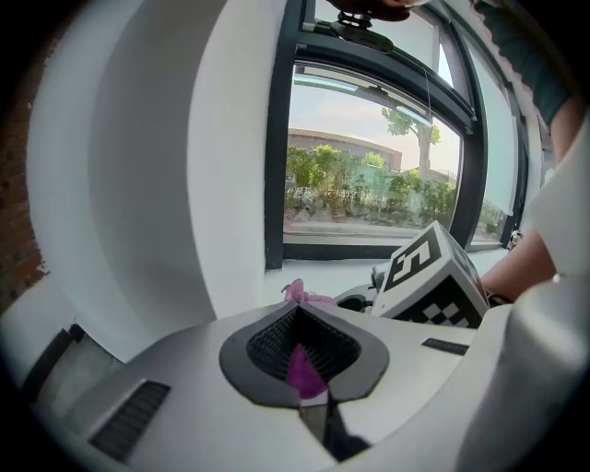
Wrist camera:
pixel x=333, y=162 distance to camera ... 39.8 cm.
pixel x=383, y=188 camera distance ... 43.8 cm.
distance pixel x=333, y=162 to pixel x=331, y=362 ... 46.0 cm.
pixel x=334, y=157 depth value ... 39.2 cm.
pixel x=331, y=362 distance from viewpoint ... 6.7 cm.
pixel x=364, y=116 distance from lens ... 34.3 cm.
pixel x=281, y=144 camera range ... 24.9 cm.
